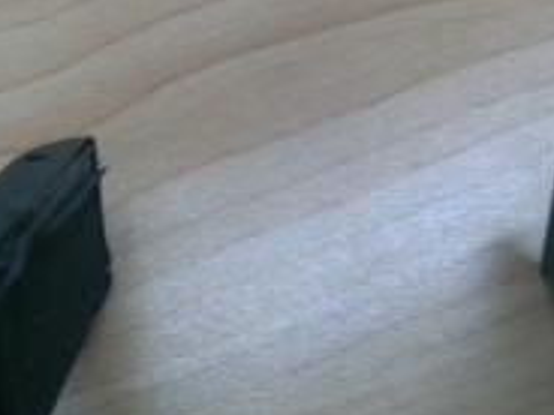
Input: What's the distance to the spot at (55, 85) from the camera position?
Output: 12.3 cm
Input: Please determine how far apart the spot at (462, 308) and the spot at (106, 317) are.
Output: 5.9 cm
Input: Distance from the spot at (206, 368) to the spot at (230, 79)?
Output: 5.3 cm
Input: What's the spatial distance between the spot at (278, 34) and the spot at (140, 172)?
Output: 3.9 cm
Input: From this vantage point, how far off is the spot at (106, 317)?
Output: 10.8 cm
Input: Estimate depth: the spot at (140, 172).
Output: 11.6 cm
